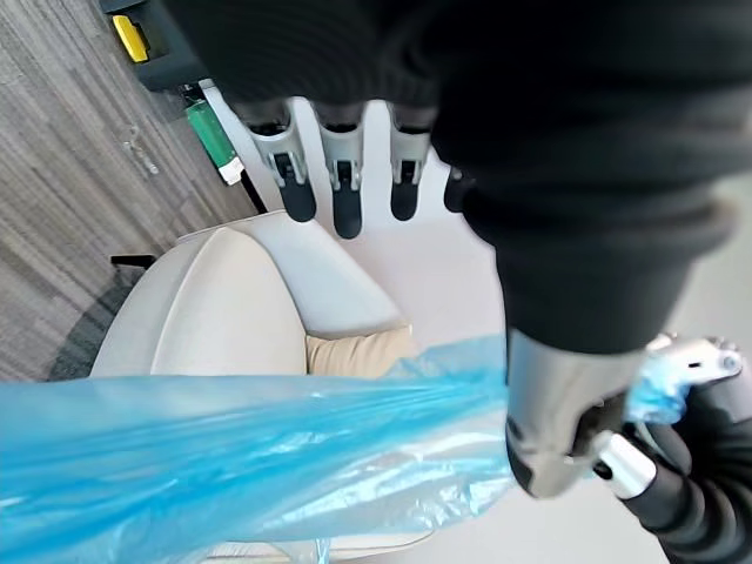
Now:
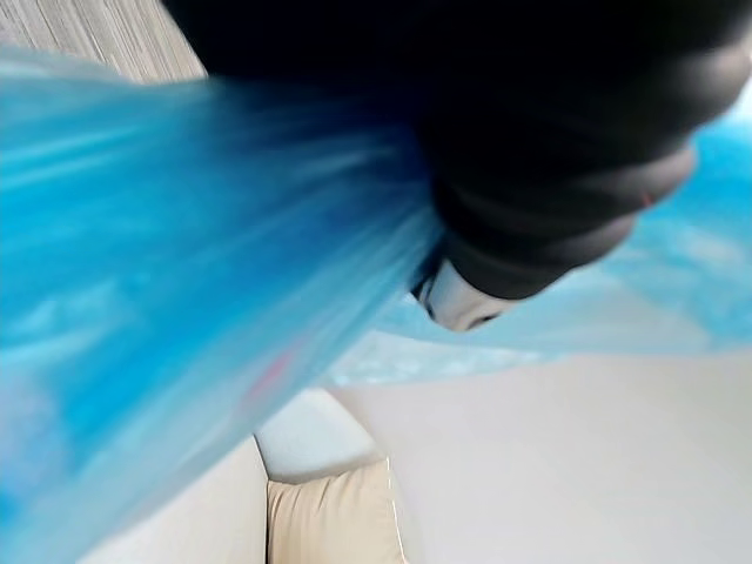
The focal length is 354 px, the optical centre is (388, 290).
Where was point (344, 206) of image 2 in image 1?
moved
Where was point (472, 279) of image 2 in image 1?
moved
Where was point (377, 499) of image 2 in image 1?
[400, 357]
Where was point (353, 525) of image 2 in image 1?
[379, 375]
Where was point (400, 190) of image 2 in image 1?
moved
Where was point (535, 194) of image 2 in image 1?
on the gripper
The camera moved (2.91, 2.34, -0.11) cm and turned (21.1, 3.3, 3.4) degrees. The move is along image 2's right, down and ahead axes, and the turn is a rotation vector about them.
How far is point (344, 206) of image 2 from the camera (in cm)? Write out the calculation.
In image 1: it moved, so can't triangulate
Estimated depth ≈ 7.5 cm
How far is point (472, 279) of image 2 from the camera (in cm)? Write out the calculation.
In image 1: it moved, so can't triangulate
Estimated depth ≈ 7.9 cm
